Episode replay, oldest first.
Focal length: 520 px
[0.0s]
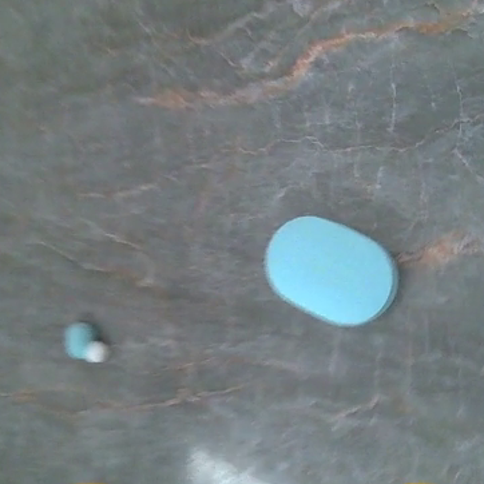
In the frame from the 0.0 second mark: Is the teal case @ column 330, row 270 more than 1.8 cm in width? yes
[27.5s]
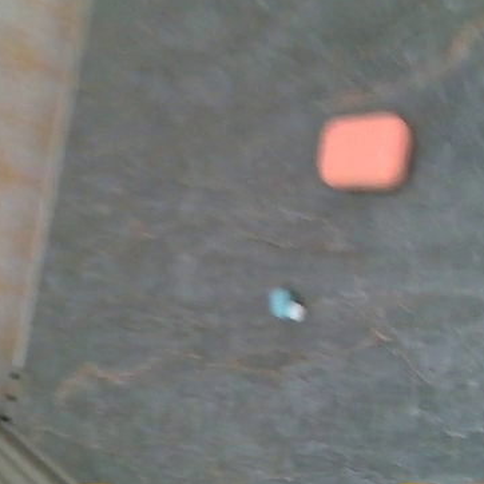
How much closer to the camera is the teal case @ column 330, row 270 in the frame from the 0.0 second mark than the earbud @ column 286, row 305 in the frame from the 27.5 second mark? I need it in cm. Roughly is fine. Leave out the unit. 14
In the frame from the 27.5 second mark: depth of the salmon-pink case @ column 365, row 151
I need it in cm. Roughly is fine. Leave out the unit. 32
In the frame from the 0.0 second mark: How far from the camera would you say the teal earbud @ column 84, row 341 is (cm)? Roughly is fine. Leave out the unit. 30
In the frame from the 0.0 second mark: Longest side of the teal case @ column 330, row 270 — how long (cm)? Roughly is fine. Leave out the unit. 6
